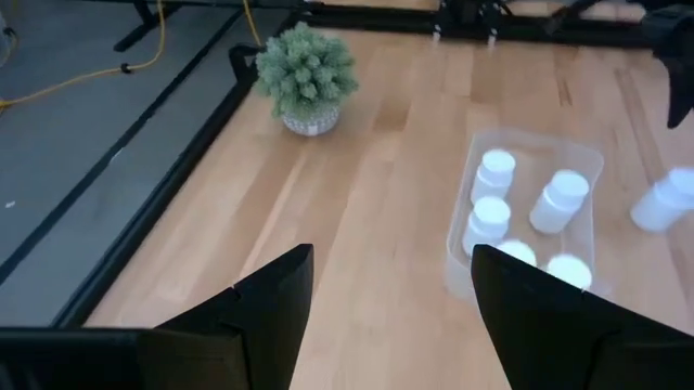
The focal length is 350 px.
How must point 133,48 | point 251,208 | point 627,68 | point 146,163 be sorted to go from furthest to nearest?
point 133,48
point 146,163
point 627,68
point 251,208

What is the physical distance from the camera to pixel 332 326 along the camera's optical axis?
37.7cm

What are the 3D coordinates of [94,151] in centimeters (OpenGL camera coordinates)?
(-149.2, 27.4, -202.8)

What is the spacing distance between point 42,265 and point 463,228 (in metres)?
1.89

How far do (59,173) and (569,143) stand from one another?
2.40 m

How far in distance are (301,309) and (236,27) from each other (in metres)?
3.33

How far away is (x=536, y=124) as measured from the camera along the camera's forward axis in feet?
1.81

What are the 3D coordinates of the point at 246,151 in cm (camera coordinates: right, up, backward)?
(-16.5, 7.5, -55.8)

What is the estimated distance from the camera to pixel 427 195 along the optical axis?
1.568 ft

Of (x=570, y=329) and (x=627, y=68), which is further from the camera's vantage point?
(x=627, y=68)

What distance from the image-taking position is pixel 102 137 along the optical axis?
6.906 ft

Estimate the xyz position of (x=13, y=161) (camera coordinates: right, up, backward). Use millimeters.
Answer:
(-1946, 208, -2005)

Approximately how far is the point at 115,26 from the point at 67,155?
5.728 feet

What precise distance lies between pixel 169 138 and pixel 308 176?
1.87 m

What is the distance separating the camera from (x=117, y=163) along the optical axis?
1.95 meters

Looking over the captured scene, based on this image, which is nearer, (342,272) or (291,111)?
(342,272)

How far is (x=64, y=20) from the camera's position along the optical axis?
3.23 metres

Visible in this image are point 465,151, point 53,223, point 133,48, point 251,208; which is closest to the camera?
point 251,208

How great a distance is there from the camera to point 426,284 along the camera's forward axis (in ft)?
1.31

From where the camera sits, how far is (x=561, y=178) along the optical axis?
383 millimetres

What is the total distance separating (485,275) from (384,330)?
301 millimetres

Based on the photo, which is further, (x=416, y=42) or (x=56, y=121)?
(x=56, y=121)

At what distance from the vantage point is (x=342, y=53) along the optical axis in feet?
1.64
